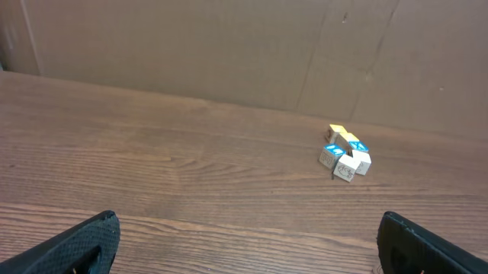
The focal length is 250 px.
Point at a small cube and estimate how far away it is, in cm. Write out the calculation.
Position in the image: (348, 164)
Edge pixels: (341, 177), (352, 157)
Apparent size = sqrt((352 - 341)^2 + (177 - 157)^2) = 23 px
Actual size ≈ 3.8 cm
Depth = focal length * actual size / apparent size = 250 * 3.8 / 23 = 41.3 cm
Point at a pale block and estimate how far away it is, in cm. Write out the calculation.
Position in the image: (360, 155)
Edge pixels: (360, 151), (364, 174)
Apparent size = sqrt((364 - 360)^2 + (174 - 151)^2) = 23 px
Actual size ≈ 4.1 cm
Depth = focal length * actual size / apparent size = 250 * 4.1 / 23 = 44.6 cm
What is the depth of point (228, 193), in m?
0.343
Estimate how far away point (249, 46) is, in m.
0.558
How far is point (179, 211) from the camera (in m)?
0.302
